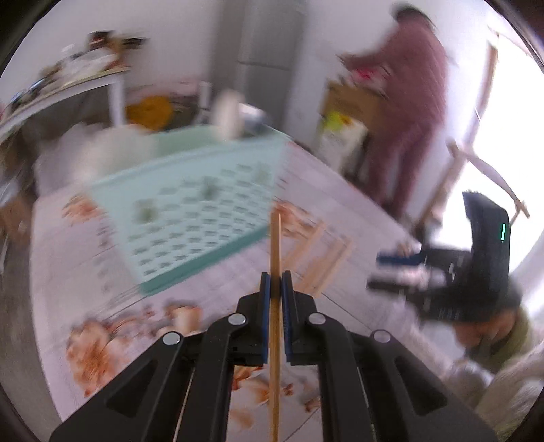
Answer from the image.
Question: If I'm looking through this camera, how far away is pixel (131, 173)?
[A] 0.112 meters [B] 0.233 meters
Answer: A

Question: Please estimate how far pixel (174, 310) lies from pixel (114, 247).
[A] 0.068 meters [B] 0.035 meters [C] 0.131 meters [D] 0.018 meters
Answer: C

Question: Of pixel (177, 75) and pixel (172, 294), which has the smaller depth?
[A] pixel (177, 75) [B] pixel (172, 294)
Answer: B

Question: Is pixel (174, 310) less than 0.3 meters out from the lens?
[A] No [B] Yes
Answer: B

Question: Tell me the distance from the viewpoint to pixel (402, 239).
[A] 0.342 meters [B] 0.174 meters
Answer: A

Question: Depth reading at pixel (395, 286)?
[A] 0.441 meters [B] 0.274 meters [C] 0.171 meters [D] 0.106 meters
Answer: C

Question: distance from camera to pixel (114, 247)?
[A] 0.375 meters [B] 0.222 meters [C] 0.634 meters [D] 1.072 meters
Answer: B

